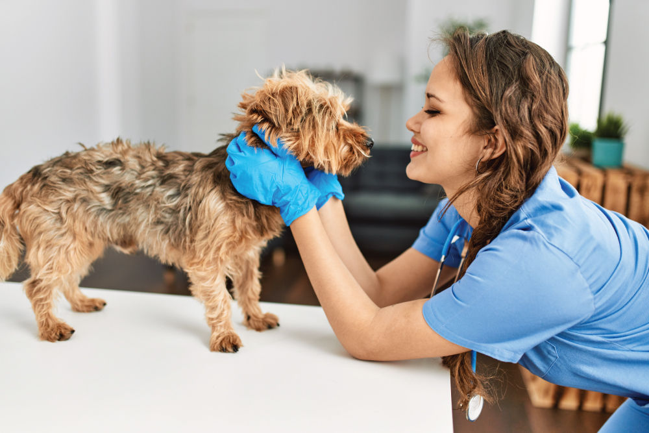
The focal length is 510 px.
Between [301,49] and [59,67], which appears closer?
[59,67]

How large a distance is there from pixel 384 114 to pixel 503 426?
24.2 ft

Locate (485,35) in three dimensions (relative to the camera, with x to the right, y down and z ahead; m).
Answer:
(0.36, -0.41, 1.15)

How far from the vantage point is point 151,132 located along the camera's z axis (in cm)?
860

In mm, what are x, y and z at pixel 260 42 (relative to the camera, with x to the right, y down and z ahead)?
(-1192, -3244, 9445)

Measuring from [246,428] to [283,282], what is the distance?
3.63 m

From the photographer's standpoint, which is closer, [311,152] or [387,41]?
[311,152]

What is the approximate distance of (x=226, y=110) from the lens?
379 inches

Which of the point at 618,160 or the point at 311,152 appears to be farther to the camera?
the point at 618,160

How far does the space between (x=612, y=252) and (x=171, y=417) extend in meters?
0.89

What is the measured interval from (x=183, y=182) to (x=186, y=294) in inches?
113

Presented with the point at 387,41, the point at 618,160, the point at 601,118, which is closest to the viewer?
the point at 618,160

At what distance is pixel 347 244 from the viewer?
5.02 feet

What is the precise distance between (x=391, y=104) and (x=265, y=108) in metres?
8.17

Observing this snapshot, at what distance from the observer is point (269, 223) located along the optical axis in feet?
4.61

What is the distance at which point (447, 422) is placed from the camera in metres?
0.90

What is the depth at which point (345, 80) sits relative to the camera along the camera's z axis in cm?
917

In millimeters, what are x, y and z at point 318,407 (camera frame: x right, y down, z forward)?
(-10, 353, 937)

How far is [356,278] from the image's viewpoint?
4.93ft

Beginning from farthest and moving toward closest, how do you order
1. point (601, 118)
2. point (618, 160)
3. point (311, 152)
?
1. point (601, 118)
2. point (618, 160)
3. point (311, 152)

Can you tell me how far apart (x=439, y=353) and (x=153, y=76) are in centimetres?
860

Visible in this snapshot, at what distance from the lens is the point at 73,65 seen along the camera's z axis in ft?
20.5

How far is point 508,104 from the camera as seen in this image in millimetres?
1033
